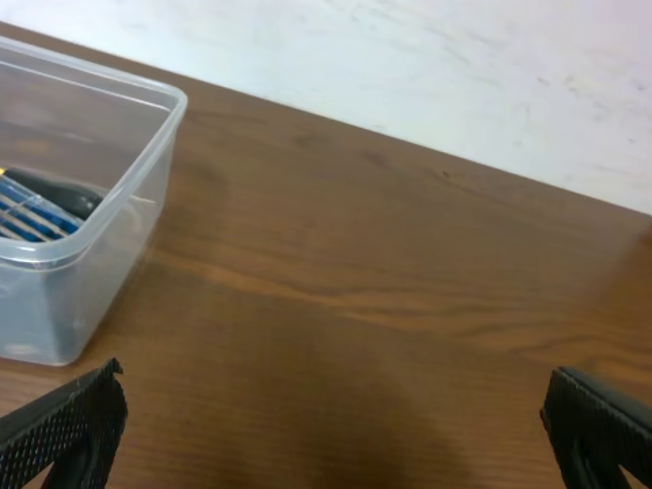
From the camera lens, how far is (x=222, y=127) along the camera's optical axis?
19.62 inches

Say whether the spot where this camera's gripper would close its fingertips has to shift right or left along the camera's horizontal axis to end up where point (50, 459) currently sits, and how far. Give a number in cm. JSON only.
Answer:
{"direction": "left", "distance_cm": 4.7}

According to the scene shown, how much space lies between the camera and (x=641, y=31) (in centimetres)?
51.5

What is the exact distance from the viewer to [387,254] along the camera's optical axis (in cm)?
40.4

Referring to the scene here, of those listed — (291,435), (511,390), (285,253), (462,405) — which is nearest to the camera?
(291,435)

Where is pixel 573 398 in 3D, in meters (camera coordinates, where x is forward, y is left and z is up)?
(0.083, -0.047, -0.029)

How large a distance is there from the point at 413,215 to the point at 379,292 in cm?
13.8

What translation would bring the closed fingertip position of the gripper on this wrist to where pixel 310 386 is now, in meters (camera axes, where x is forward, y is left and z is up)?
(0.182, 0.010, -0.055)

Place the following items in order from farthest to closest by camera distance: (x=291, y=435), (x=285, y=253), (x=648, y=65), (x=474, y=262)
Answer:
1. (x=648, y=65)
2. (x=474, y=262)
3. (x=285, y=253)
4. (x=291, y=435)

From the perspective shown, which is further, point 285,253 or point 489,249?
point 489,249

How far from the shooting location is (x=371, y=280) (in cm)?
37.1

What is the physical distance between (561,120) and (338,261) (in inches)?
16.16

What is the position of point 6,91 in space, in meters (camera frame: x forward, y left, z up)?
(0.307, 0.224, 0.107)

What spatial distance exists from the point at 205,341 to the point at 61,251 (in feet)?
0.398

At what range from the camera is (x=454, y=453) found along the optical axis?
269mm

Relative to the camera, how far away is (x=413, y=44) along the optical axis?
532 millimetres

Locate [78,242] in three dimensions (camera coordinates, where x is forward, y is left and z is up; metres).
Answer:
(0.187, 0.105, 0.001)

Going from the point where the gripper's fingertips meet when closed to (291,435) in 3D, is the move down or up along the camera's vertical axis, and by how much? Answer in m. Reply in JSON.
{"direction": "down", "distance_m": 0.074}

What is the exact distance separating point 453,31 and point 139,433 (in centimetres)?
52.2

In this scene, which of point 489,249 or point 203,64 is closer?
point 489,249

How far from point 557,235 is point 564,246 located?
0.067 ft

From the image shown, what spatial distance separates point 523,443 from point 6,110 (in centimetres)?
42.8

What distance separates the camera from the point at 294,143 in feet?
1.691

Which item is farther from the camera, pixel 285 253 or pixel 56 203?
pixel 285 253

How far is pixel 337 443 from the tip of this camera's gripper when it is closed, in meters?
0.178

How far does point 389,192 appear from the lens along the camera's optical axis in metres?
0.491

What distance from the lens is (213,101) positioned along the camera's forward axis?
0.540 meters
